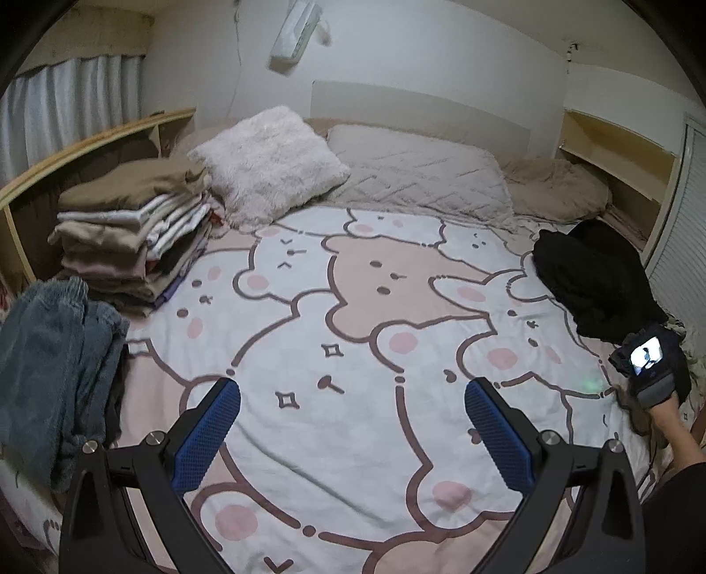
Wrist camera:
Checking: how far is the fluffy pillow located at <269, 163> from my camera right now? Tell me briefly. It's 62.7 centimeters away.
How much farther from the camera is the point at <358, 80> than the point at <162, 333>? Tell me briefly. 52.4 centimeters farther.
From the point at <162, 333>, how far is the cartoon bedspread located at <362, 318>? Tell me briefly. About 33.5 centimeters.
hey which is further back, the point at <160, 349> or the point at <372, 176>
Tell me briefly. The point at <372, 176> is the farther one.
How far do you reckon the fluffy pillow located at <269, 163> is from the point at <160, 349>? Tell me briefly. Best guess: 52.8 centimeters.
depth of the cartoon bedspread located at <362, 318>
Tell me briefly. Its depth is about 44.2 centimeters.
